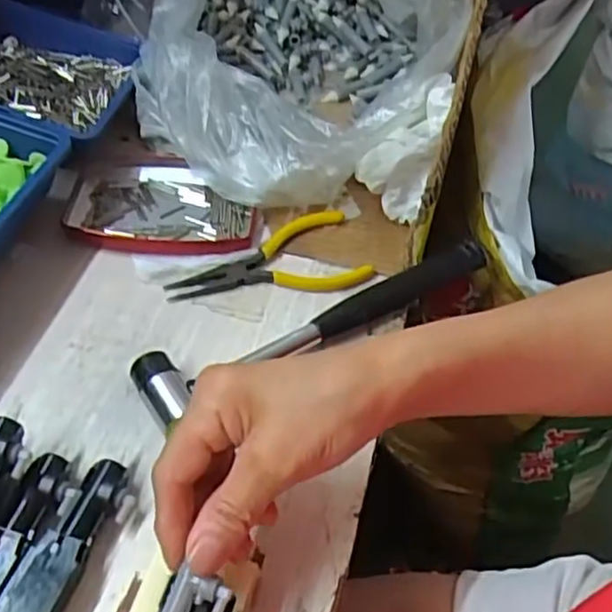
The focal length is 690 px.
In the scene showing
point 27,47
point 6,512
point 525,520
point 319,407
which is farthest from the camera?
point 525,520

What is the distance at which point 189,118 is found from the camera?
46.7cm

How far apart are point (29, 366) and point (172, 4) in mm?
281

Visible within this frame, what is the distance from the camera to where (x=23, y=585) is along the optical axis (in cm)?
30.3

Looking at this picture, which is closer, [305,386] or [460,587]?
[305,386]

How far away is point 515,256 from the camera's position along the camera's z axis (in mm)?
470

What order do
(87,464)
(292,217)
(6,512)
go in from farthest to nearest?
(292,217), (87,464), (6,512)

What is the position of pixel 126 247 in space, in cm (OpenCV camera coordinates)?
(-11.5, -3.8, 44.7)

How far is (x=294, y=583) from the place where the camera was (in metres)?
0.326

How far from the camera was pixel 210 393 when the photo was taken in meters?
0.271

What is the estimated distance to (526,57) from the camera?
55.3cm

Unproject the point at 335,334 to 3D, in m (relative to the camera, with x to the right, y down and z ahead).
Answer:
(0.017, 0.016, 0.407)

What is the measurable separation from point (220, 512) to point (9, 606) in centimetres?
10.2

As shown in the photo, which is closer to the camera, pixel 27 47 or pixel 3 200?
pixel 3 200

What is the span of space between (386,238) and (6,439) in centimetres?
26.4

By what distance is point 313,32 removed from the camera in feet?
1.941

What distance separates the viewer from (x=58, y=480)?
339 mm

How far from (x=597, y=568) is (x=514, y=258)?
214 millimetres

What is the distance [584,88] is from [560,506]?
0.501m

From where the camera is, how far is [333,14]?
59.3 cm

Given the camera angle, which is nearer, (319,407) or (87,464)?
(319,407)

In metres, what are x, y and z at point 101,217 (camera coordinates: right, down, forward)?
(-0.137, -0.060, 0.469)

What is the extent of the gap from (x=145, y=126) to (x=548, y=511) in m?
0.671
